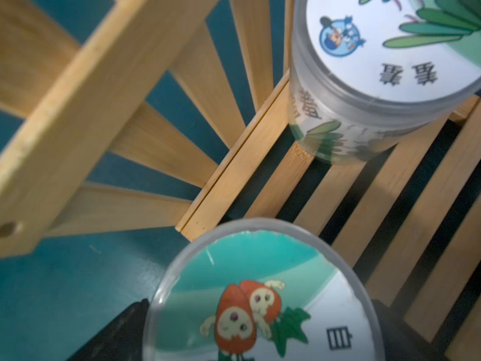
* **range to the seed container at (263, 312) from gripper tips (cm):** 2.6
